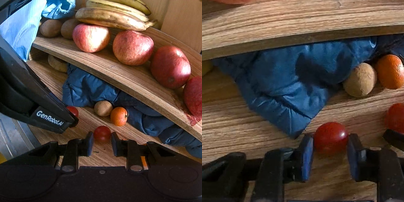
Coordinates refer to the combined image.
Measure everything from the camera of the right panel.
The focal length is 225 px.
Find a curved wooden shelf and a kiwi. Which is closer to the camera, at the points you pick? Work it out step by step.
Curved wooden shelf: pixel (328, 17), depth ≈ 13.8 cm
Kiwi: pixel (360, 80), depth ≈ 17.3 cm
Compare the depths: 13.8 < 17.3
Closer: curved wooden shelf
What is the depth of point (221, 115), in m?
0.17
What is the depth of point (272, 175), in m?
0.08
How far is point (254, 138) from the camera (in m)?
0.17
